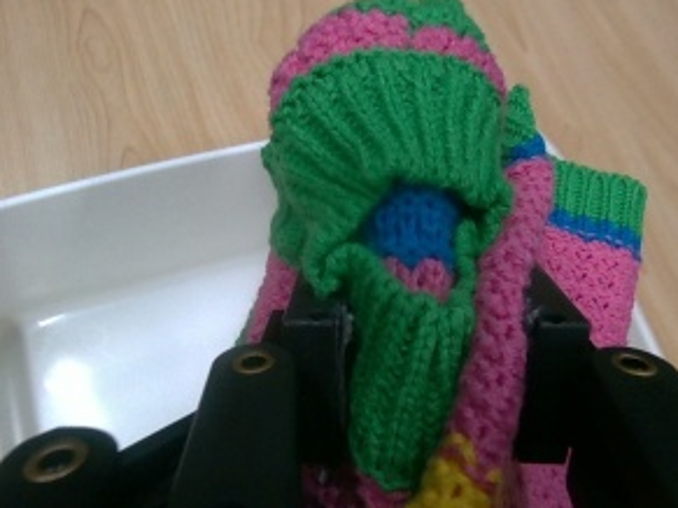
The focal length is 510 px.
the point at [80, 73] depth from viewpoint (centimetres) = 30
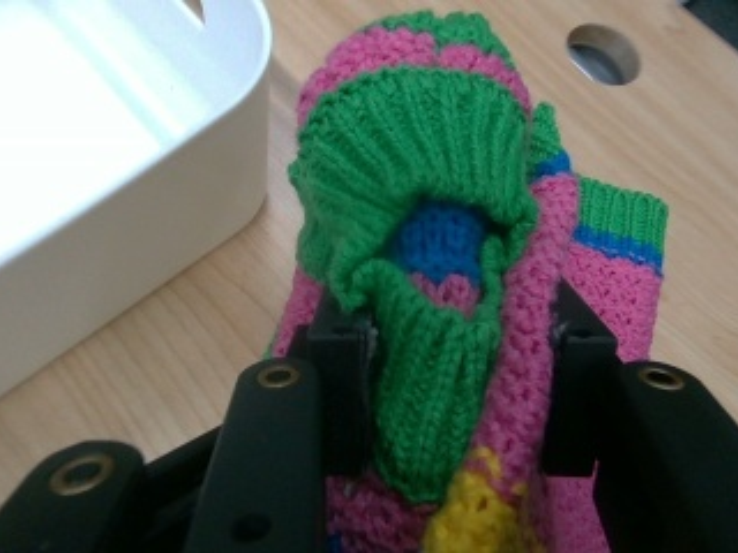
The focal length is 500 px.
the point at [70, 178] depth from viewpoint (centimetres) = 23
